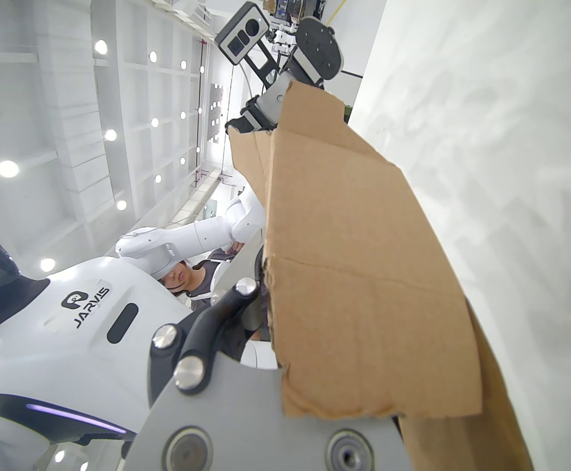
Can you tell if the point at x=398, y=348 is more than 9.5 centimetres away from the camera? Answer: No.
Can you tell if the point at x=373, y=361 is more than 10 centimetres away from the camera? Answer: No.
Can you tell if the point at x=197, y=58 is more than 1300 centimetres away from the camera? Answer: No.
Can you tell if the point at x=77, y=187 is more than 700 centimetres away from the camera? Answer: No.
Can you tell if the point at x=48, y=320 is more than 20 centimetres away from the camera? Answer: Yes.
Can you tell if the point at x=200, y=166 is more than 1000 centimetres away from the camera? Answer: No.
